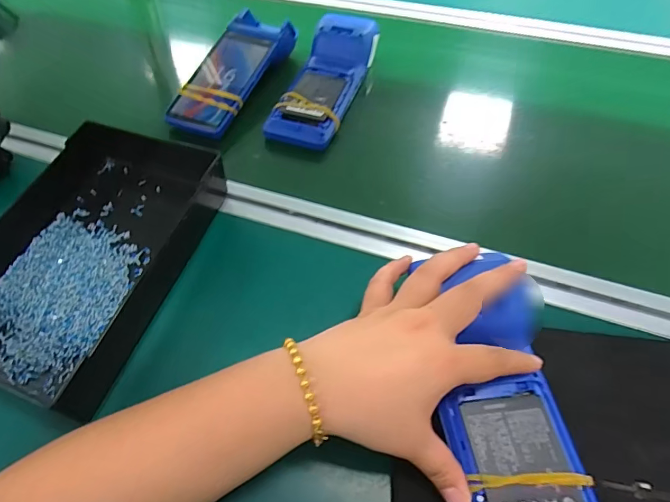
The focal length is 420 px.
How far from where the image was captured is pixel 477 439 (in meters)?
0.291

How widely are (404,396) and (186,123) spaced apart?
0.399 m

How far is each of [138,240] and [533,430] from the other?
14.22 inches

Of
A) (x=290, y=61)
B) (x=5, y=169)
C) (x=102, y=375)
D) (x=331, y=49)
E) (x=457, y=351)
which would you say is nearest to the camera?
(x=457, y=351)

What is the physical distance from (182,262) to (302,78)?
1.013 ft

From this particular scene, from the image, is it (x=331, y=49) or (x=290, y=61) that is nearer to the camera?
(x=331, y=49)

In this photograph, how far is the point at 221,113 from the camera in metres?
0.494

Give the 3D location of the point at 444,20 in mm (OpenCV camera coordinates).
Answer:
(167, -358, 678)

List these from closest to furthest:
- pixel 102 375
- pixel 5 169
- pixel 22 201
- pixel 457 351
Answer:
pixel 457 351 < pixel 102 375 < pixel 22 201 < pixel 5 169

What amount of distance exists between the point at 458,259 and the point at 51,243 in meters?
0.372

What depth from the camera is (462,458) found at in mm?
289

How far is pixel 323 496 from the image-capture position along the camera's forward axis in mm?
289

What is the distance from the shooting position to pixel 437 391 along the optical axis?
10.46 inches

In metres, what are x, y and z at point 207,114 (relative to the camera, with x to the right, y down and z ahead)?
(-0.154, -0.165, 0.498)

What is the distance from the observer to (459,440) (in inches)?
11.62

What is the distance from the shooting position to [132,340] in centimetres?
33.6

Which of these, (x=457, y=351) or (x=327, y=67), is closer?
(x=457, y=351)

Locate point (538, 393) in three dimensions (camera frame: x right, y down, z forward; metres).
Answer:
(0.140, 0.100, 0.312)

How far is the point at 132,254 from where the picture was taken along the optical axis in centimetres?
38.8

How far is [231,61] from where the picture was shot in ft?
1.757

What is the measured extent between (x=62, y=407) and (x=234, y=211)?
0.232 metres

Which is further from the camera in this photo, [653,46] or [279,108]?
[653,46]

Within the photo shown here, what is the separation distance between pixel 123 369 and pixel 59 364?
52mm
